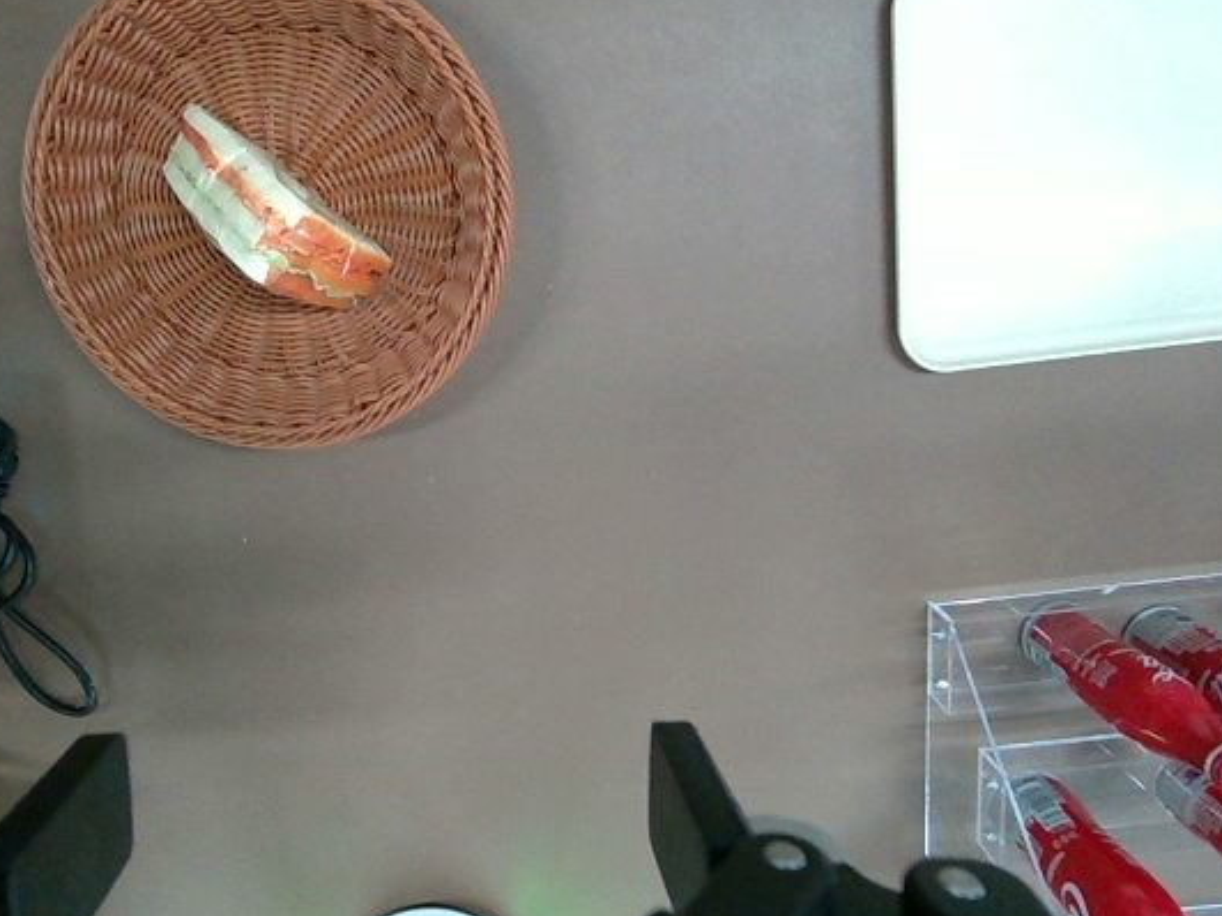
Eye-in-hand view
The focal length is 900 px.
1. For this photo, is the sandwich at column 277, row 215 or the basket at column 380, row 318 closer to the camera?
the sandwich
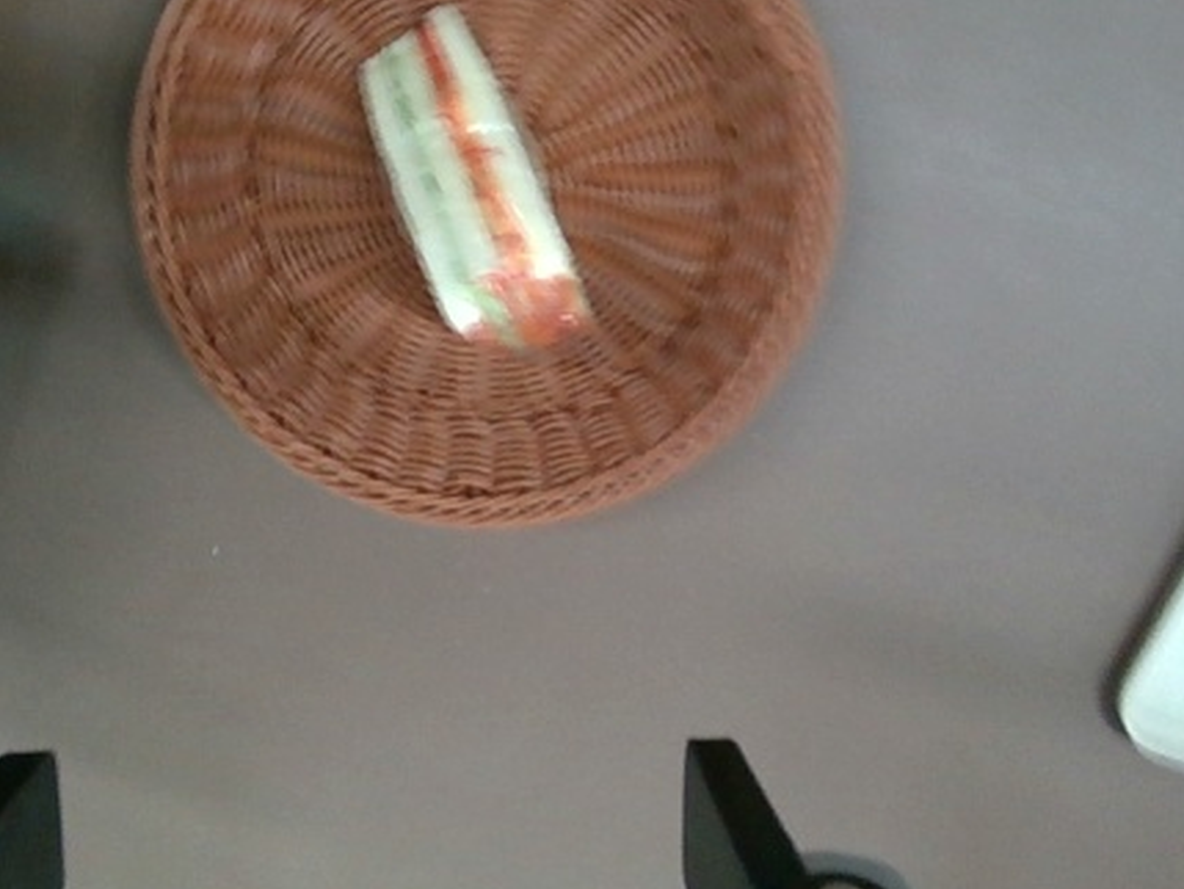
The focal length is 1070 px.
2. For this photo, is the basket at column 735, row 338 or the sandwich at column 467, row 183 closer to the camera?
the sandwich
